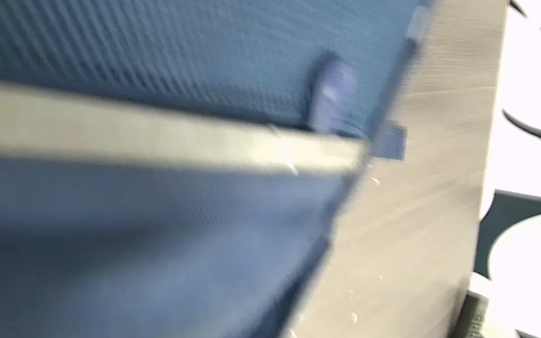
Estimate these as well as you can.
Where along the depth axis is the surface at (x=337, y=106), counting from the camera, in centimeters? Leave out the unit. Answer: 12.0
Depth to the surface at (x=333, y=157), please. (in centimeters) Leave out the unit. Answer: 12.8
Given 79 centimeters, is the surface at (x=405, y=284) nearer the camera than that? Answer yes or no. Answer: Yes
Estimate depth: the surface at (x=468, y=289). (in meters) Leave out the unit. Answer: 0.626
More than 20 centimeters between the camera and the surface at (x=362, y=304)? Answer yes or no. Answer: Yes
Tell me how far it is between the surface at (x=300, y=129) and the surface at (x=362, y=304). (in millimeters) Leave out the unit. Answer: 287
